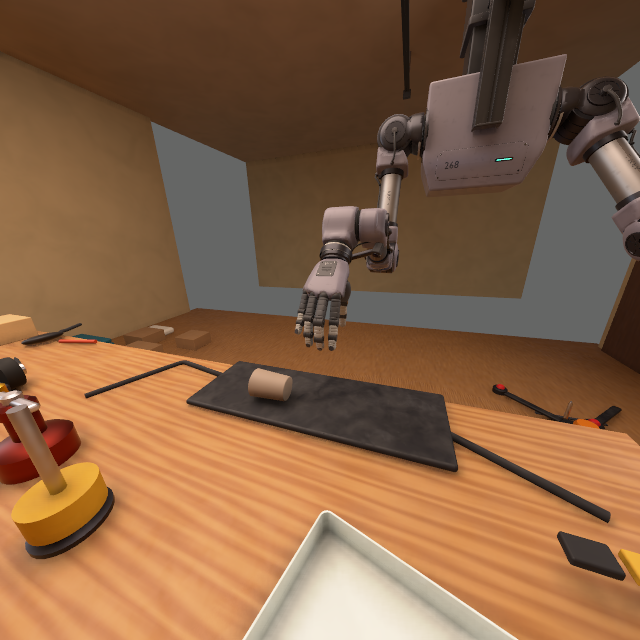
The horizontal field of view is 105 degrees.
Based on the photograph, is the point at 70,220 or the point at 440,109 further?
the point at 70,220

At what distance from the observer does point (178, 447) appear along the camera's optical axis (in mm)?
494

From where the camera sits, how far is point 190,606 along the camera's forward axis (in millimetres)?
279

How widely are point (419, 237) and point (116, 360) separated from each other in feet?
15.746

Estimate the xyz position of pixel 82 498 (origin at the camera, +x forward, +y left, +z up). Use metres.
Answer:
(0.340, 0.333, -0.250)

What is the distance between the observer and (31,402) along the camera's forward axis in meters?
0.421

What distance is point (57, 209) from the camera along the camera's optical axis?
245.2 centimetres

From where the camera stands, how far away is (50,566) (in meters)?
0.317

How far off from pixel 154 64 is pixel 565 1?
130.85 inches

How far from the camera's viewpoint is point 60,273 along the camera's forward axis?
2.515 meters

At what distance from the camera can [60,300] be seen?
2.532m

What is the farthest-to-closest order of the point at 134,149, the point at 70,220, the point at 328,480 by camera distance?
the point at 134,149, the point at 70,220, the point at 328,480

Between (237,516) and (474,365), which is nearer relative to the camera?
(237,516)

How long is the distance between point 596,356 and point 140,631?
11.355 ft

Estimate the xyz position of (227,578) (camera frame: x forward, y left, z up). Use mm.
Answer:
(302, 115, -321)

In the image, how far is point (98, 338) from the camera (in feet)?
8.015

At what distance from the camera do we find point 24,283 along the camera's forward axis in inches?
89.89

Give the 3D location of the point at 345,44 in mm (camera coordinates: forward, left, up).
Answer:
(2069, -217, 2349)

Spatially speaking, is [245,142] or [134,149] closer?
[134,149]

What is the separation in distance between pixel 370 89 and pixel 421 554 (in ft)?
12.406

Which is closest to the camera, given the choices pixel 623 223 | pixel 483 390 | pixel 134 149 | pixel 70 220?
pixel 623 223

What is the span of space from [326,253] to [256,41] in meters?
2.728

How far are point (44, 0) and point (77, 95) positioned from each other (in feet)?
3.737
